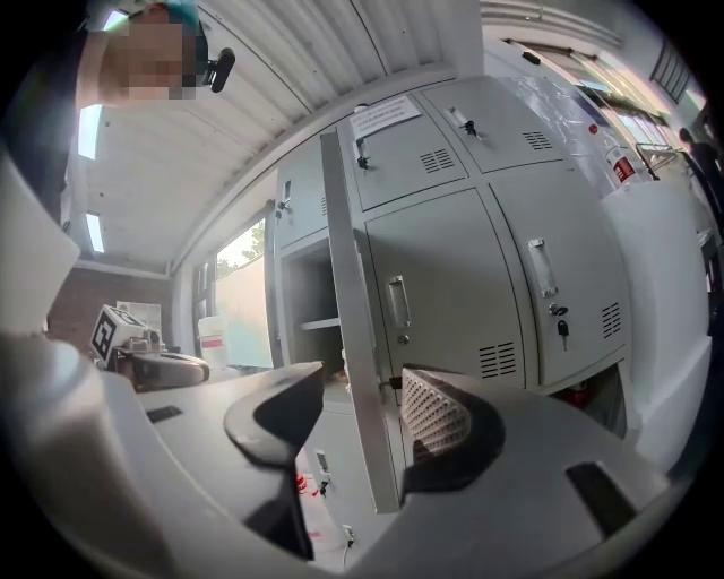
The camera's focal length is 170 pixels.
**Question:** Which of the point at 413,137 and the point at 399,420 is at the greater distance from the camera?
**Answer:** The point at 413,137.

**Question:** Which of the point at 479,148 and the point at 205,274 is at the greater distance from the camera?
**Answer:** The point at 205,274.

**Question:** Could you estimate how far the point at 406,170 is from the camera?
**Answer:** Approx. 36.3cm.

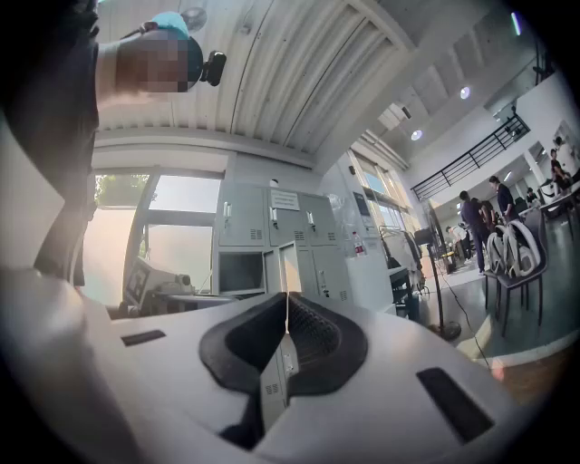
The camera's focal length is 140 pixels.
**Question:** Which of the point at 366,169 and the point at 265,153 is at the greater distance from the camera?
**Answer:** The point at 366,169.

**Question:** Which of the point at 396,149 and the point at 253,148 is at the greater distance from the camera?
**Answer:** The point at 396,149.

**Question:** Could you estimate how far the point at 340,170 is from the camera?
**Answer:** Approx. 231.2cm.

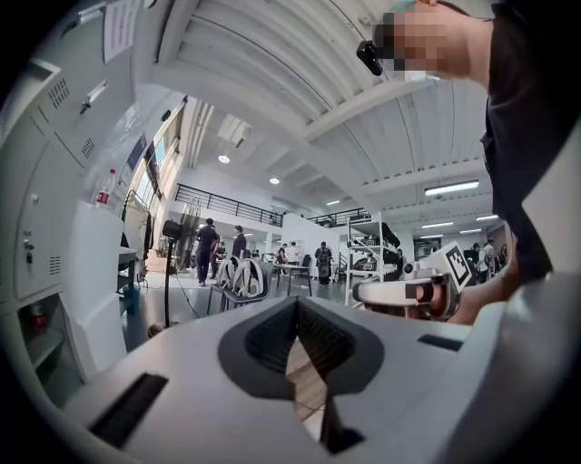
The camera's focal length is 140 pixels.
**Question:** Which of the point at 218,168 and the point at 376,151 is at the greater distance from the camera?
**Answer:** The point at 218,168.

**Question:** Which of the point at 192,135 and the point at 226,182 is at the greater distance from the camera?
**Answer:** The point at 226,182.

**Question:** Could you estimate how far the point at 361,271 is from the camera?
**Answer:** Approx. 217.8cm.

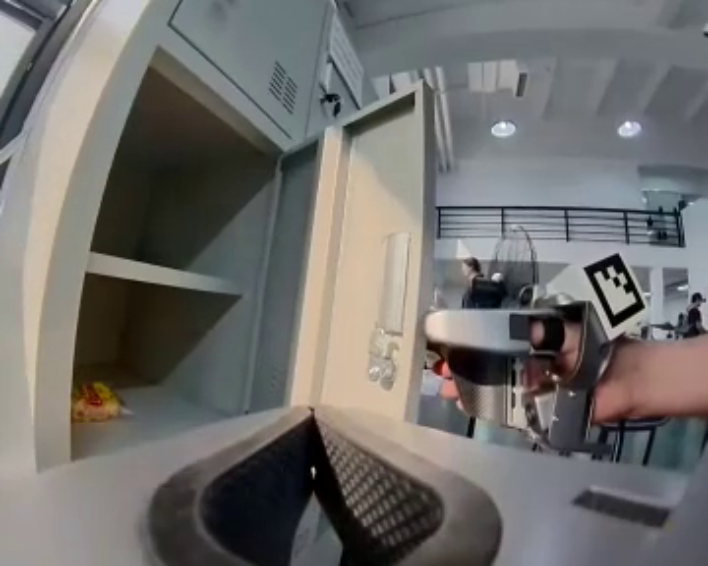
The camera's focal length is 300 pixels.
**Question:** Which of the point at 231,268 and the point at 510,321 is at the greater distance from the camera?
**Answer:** The point at 231,268.

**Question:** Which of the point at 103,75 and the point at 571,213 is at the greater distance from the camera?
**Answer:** The point at 571,213.

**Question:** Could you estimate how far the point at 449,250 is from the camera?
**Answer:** Approx. 632.7cm.

